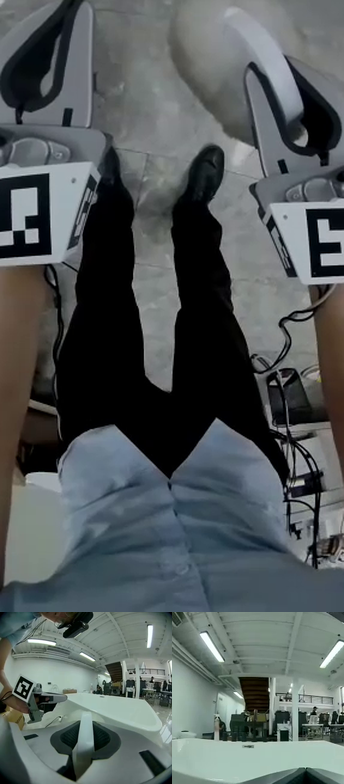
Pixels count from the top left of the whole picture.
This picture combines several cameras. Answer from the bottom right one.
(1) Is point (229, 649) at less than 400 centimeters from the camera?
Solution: yes
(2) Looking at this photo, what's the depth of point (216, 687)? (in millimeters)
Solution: 5087 millimeters
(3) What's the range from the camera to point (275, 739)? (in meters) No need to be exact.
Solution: 3.22 meters
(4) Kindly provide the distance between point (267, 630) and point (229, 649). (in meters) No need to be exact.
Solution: 1.20 meters
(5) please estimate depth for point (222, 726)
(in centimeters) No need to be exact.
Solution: 381 centimeters
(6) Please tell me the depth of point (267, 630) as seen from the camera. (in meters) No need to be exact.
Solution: 2.31 meters
